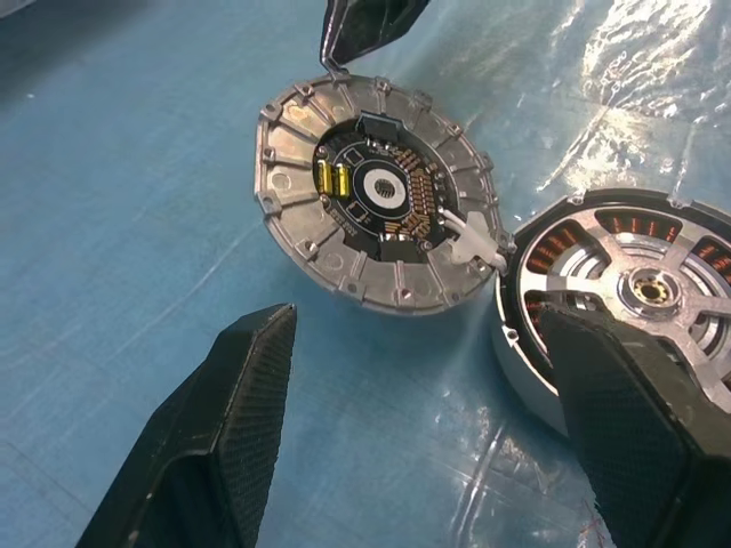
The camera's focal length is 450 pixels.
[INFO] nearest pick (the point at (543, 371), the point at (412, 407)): The point at (543, 371)
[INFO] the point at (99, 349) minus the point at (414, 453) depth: 0.040 meters
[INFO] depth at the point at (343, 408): 0.171 meters
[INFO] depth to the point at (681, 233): 0.152 meters
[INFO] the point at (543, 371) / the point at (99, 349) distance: 0.185 meters
